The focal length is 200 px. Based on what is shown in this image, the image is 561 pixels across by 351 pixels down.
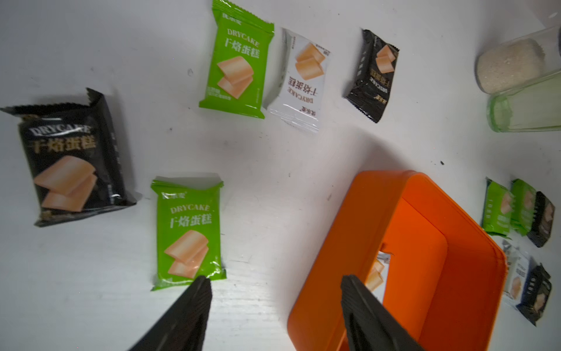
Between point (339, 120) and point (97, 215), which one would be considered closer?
point (97, 215)

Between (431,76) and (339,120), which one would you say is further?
(431,76)

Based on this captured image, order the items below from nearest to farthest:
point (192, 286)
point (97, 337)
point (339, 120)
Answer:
point (192, 286) → point (97, 337) → point (339, 120)

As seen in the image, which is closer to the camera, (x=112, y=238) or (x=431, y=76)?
(x=112, y=238)

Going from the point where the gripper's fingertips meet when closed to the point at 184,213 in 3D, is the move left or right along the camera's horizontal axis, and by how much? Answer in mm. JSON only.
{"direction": "left", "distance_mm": 70}

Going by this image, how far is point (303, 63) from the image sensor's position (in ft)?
0.60

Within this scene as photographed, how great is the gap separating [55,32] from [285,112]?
17.0cm

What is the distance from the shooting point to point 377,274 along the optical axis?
0.20 meters

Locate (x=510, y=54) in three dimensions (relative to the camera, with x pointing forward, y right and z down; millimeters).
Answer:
(265, 315, -148)

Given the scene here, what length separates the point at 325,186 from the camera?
205 millimetres

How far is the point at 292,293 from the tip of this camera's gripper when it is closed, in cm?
11.2

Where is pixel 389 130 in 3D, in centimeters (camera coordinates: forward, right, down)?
(23.8, 13.5, -4.7)

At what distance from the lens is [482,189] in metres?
0.30

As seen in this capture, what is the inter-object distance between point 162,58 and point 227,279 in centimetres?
17.8

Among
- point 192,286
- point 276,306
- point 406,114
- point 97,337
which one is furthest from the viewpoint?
point 406,114

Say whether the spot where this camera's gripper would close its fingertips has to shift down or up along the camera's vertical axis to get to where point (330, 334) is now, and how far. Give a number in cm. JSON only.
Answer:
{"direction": "down", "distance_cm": 6.2}

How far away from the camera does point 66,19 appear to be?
5.33 inches

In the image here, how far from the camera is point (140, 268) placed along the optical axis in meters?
0.15

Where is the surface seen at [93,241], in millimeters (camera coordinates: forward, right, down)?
(139, -130, 46)

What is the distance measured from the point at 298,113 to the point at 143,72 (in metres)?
0.13

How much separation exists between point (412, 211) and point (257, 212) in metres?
0.20

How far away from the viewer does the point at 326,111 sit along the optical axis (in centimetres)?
20.7

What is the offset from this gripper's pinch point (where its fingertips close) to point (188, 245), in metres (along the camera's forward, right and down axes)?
(0.050, -0.066, 0.001)

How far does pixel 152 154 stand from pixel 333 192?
0.17 metres

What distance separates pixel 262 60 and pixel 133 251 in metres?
0.18

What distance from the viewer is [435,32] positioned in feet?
0.89

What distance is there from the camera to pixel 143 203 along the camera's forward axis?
5.90 inches
